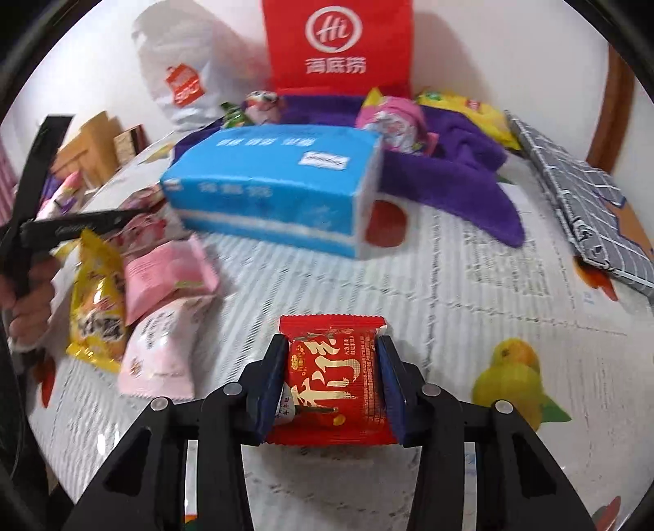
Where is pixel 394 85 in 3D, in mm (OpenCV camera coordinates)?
(90, -279, 278)

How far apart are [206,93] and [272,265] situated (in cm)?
39.7

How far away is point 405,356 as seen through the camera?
0.399 ft

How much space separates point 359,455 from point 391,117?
0.774 feet

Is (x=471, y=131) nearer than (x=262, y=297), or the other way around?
(x=262, y=297)

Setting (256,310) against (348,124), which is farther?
(348,124)

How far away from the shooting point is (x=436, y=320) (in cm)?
13.3

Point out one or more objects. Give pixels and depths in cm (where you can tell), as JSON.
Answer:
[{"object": "blue tissue pack", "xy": [277, 183], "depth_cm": 12.6}, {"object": "grey checked cloth", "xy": [584, 204]}, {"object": "red snack packet", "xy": [333, 375], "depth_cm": 9.5}]

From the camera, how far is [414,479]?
3.19 inches

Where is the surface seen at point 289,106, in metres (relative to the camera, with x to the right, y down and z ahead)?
(-0.070, -0.279, 0.336)

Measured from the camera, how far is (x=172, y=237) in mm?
186

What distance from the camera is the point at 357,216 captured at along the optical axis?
5.08 inches

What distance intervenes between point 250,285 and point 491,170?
0.25 meters

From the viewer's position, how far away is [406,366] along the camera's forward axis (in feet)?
0.29

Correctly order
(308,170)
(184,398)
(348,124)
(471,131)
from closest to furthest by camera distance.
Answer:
(184,398)
(308,170)
(471,131)
(348,124)

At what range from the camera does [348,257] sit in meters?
0.16

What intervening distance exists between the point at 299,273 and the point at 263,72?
1.422 feet

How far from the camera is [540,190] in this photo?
0.22m
